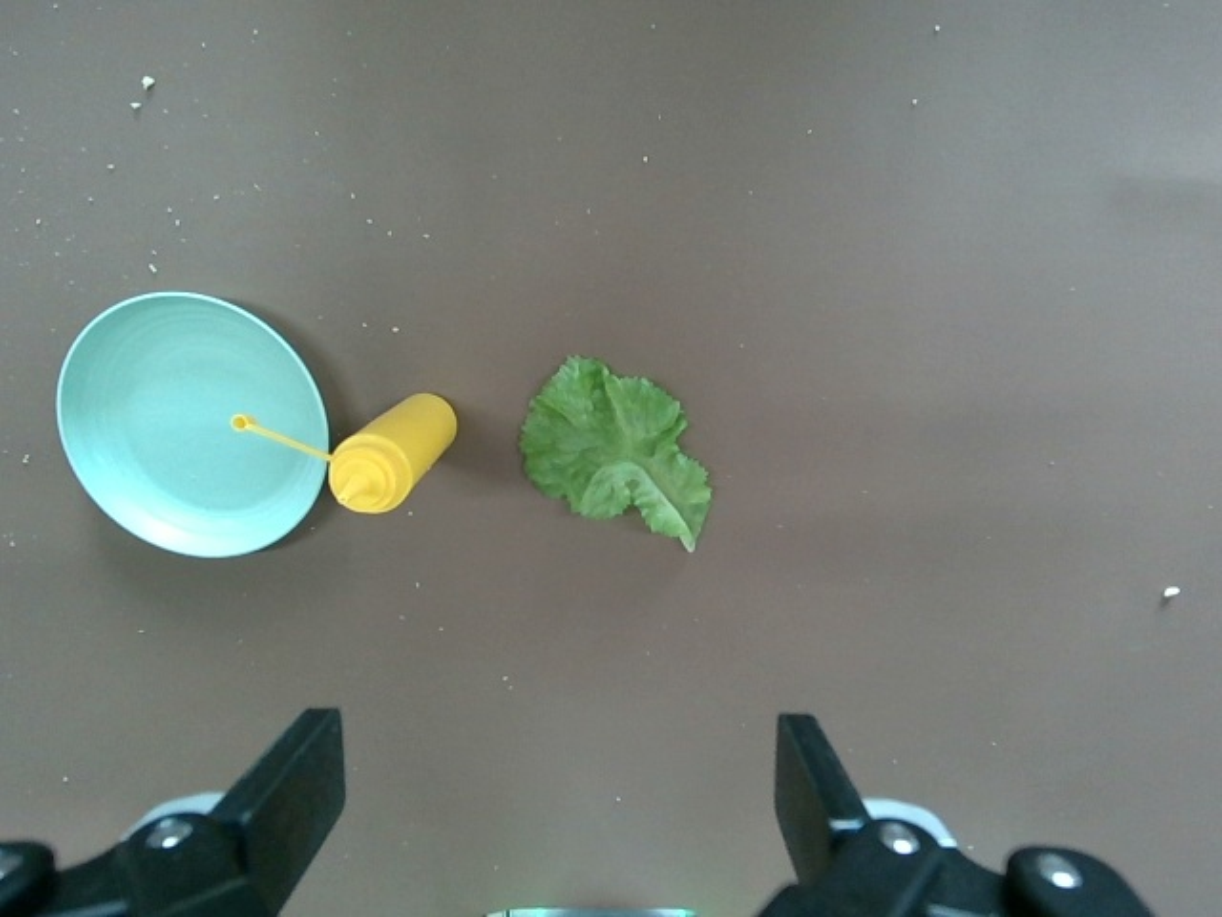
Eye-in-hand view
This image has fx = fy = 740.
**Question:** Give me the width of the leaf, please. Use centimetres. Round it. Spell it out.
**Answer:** Fifteen centimetres.

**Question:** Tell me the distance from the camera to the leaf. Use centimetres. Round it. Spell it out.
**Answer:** Fifty-six centimetres.

